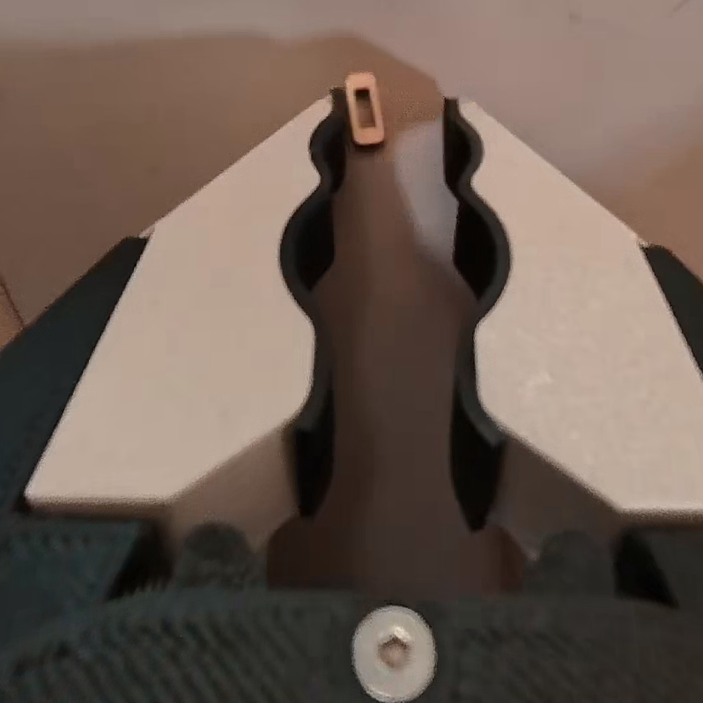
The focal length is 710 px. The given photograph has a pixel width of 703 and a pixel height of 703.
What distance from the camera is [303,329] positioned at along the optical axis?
0.274ft

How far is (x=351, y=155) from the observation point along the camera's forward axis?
152 millimetres

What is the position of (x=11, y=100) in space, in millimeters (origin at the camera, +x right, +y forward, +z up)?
(-76, 155, 57)

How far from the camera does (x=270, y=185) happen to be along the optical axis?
102mm

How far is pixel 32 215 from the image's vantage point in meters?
0.15

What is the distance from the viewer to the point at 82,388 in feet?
0.26

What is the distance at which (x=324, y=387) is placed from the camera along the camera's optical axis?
0.08m

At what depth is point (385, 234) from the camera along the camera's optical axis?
0.15 metres

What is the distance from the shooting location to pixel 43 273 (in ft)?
0.51

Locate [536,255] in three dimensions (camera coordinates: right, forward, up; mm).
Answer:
(24, 90, 13)

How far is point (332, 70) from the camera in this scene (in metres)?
0.15
